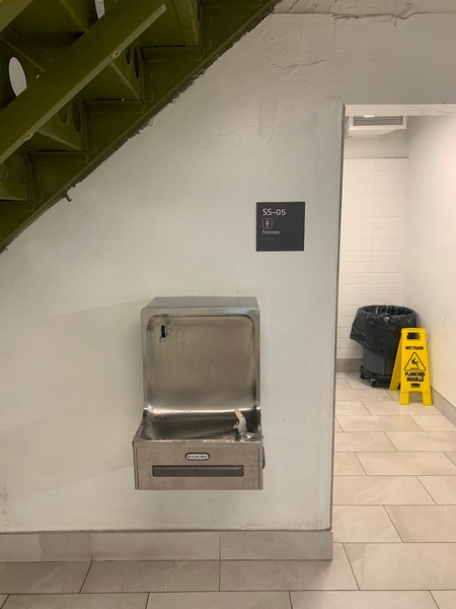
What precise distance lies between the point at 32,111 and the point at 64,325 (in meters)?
1.05

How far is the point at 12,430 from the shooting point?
2.20 metres

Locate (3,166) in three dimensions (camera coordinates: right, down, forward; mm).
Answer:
(-877, -537, 1754)

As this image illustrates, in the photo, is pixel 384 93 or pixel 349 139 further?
pixel 349 139

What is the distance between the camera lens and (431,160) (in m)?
4.04

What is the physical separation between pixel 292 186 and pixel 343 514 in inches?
73.2

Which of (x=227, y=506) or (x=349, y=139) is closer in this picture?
(x=227, y=506)

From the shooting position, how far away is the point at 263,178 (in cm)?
201

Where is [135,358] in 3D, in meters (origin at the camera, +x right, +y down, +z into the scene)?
(-0.44, 0.26, 2.14)

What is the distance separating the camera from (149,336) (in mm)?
2006

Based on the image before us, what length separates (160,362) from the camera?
2055 millimetres

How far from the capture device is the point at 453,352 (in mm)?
3662

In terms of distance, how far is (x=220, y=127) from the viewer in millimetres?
1969

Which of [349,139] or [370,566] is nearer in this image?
[370,566]

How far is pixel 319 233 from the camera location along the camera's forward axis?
204 cm

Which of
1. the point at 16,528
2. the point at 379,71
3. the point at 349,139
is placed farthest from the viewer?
the point at 349,139

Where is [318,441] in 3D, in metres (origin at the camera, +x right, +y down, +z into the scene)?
(0.45, 0.67, 2.21)

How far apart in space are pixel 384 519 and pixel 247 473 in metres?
1.24

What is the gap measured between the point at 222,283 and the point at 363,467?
1821mm

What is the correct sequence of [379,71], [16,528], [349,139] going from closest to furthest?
[379,71], [16,528], [349,139]

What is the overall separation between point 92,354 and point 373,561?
171 centimetres

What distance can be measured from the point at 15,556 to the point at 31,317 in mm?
1237

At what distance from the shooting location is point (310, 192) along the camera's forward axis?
6.59 ft
